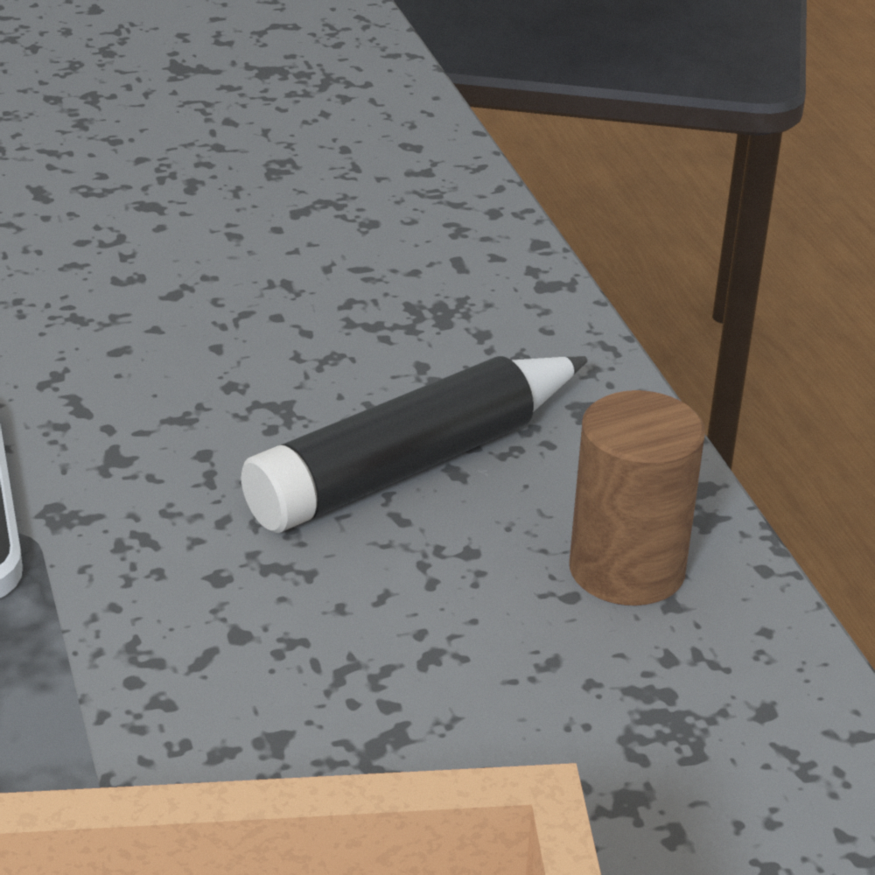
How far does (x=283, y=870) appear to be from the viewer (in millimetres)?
281

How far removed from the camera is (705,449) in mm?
477

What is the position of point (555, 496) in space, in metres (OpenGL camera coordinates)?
(0.028, -0.014, -0.460)

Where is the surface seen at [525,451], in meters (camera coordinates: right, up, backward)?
(0.021, -0.003, -0.474)

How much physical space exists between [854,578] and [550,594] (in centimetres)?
149.8

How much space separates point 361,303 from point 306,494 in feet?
0.33

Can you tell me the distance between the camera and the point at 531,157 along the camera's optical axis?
8.362ft

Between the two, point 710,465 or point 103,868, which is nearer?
point 103,868

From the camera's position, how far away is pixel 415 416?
0.45 metres

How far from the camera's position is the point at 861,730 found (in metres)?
0.40

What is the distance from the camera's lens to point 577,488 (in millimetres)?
423

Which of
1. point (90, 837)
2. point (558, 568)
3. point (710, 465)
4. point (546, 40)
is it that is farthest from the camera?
point (546, 40)

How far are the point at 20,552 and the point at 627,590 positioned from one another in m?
0.13

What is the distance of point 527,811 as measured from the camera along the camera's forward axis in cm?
28.0

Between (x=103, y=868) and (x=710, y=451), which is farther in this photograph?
(x=710, y=451)

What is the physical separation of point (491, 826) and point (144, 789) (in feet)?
0.16

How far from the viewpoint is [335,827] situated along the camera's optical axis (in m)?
0.28

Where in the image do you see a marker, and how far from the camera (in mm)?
(398, 438), 450 mm
